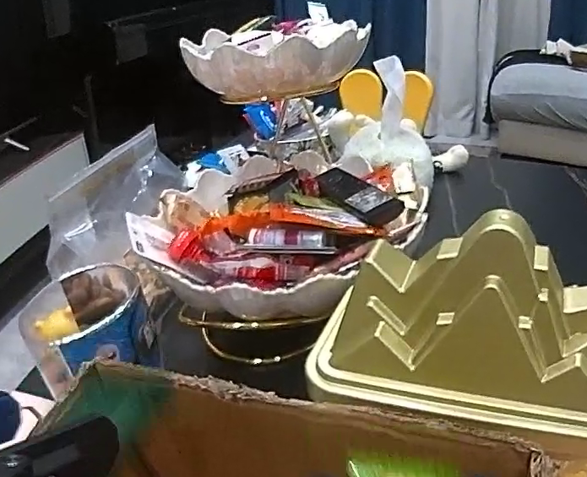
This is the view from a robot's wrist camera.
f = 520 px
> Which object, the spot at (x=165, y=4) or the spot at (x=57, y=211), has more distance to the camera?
The spot at (x=165, y=4).
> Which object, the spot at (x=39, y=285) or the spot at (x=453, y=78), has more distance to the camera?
The spot at (x=453, y=78).
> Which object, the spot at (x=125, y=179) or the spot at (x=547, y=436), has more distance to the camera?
The spot at (x=125, y=179).
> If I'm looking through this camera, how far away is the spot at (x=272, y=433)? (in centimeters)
23.5cm.
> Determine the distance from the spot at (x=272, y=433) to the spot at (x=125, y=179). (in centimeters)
43.1cm.
